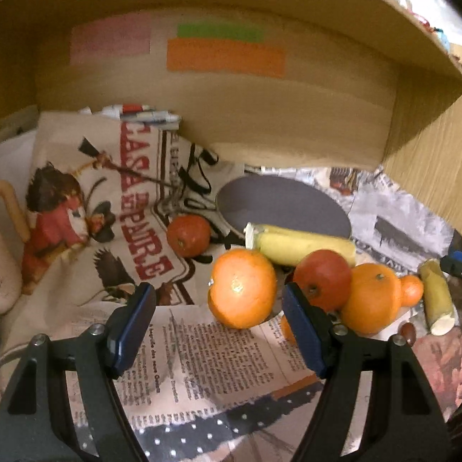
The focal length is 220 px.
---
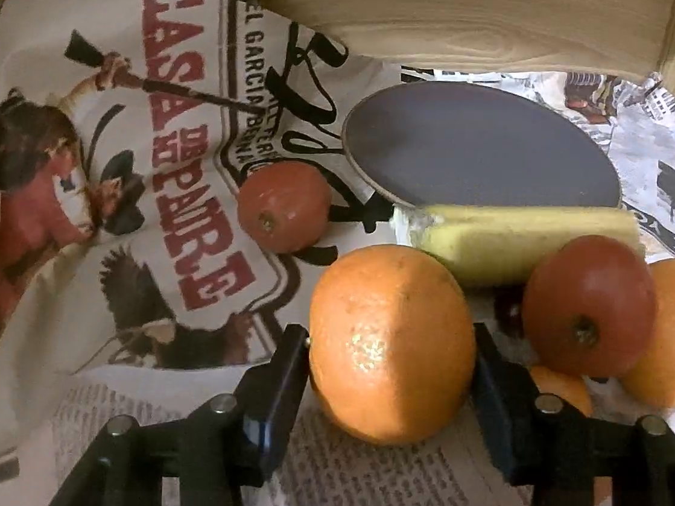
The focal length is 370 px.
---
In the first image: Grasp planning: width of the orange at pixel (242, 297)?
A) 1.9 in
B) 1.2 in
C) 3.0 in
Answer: A)
